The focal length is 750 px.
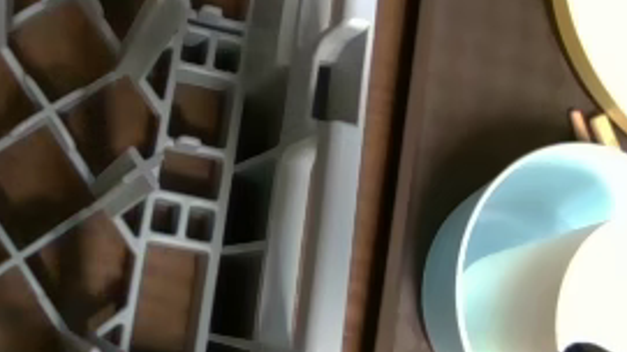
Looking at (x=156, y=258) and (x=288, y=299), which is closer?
(x=288, y=299)

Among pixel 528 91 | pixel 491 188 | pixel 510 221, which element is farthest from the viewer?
pixel 528 91

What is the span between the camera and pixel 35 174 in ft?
0.888

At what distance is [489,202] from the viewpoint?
0.325 meters

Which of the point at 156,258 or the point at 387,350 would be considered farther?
the point at 387,350

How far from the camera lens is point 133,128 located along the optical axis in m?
0.285

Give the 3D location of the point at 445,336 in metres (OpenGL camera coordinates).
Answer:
(0.048, -0.061, -0.306)

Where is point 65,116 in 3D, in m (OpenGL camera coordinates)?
(-0.094, 0.022, -0.275)

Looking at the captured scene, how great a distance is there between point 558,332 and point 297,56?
0.116 m

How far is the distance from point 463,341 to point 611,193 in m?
0.095

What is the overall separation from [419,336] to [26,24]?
0.663 feet

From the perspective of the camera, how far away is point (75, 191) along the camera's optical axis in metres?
0.275

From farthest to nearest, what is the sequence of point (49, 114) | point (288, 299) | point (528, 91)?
point (528, 91) → point (49, 114) → point (288, 299)

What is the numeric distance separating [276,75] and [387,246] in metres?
0.093

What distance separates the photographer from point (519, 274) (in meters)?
0.272

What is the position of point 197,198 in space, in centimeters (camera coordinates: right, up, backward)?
(-4.5, -0.8, -28.6)

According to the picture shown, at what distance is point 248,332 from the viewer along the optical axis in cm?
25.0

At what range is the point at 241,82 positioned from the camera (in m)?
0.298

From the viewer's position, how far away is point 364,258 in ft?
1.061

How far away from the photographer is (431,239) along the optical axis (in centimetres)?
33.3

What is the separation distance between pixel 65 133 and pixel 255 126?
0.071 meters

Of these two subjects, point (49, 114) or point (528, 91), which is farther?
point (528, 91)

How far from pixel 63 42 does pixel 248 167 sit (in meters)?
0.088
